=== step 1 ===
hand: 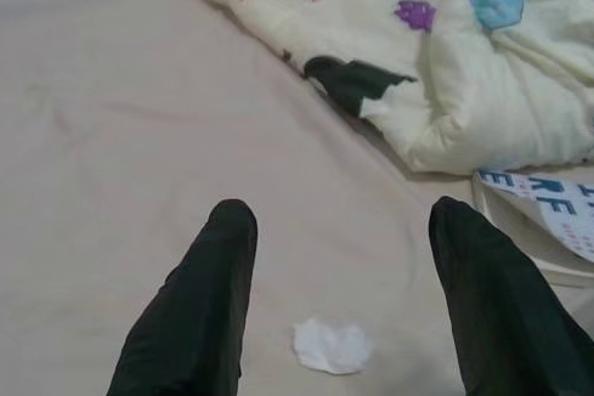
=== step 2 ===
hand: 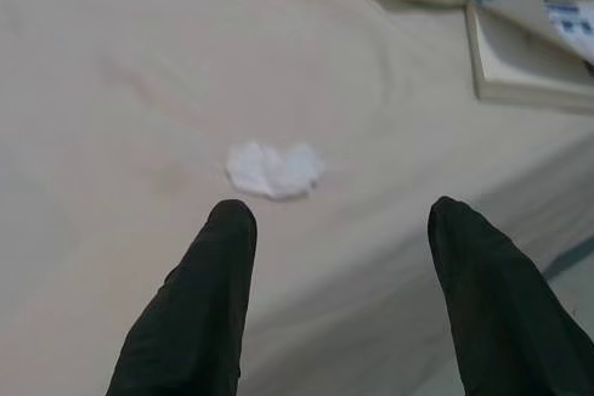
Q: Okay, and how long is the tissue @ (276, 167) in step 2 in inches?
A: 2.8 inches.
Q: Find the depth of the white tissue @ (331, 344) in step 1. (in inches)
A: 18.0 inches.
